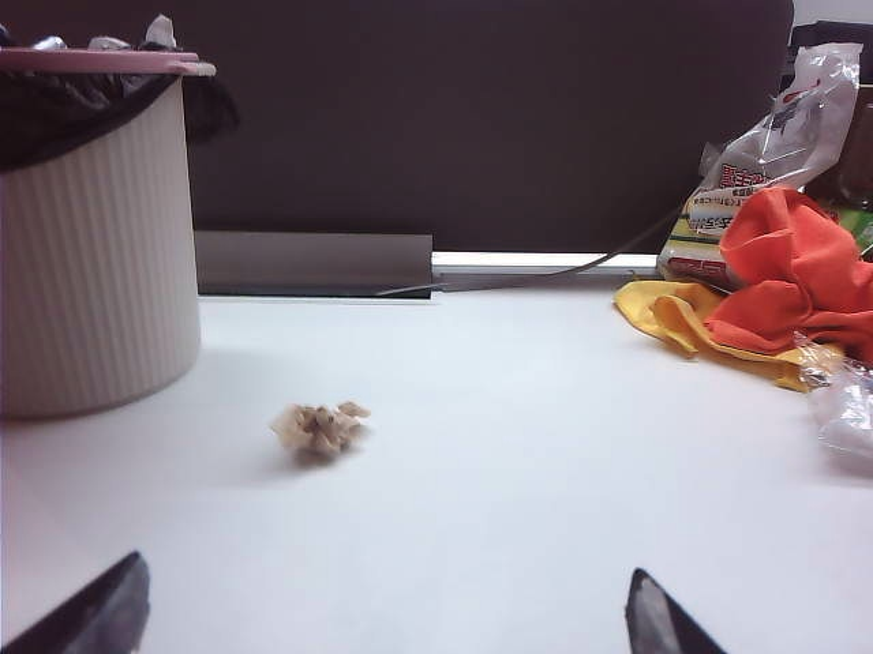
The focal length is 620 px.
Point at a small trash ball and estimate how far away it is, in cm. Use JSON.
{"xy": [318, 427], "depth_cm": 42.4}
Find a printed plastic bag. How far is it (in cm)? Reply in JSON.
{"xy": [759, 164], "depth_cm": 68.1}
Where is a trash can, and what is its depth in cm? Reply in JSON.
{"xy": [90, 230], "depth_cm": 42.7}
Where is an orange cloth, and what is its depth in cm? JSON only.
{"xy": [798, 281], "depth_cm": 58.4}
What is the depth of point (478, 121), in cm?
76.4
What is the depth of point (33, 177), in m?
0.39
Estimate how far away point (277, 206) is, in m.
0.80
